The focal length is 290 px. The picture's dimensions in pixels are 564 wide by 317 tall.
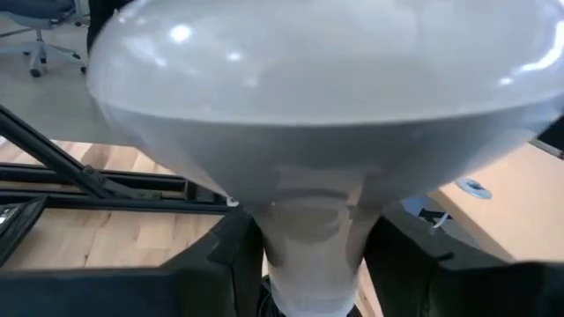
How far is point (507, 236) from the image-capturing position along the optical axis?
45.0 centimetres

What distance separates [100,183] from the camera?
37.5 cm

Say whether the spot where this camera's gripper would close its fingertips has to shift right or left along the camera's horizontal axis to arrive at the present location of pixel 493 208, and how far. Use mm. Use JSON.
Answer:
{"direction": "right", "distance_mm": 379}

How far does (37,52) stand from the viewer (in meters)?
2.158

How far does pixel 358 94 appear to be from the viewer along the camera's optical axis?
5.1 centimetres

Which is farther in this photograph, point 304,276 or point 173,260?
point 304,276

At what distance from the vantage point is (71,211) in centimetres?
37.5

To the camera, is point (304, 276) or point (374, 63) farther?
point (304, 276)

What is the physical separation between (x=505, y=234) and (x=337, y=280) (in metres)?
0.505

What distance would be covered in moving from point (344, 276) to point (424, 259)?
38 mm

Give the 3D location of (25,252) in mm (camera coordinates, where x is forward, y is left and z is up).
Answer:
(313, 285, -106)

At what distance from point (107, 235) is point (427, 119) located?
40.7 centimetres

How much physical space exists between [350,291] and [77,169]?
38.9 cm

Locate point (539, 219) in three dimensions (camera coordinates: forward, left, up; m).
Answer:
(0.527, -0.485, -0.118)

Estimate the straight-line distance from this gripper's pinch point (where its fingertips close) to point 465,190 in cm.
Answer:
56.5

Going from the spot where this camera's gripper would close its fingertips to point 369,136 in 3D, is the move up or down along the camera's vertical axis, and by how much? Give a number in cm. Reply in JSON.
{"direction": "up", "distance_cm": 2.2}

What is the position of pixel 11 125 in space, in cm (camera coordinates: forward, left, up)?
(31.6, 30.3, 3.5)

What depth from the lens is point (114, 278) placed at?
0.034 m

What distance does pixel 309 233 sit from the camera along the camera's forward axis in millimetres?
78

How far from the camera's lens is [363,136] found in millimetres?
51

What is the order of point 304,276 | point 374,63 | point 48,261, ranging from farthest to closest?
point 48,261
point 304,276
point 374,63

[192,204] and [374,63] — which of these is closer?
[374,63]

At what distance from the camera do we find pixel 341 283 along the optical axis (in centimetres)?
9.5

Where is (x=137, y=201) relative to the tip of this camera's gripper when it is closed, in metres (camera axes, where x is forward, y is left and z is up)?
(0.288, 0.212, -0.044)

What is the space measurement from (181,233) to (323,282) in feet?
1.095

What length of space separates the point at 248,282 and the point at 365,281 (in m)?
0.362

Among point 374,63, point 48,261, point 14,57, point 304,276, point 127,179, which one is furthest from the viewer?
point 14,57
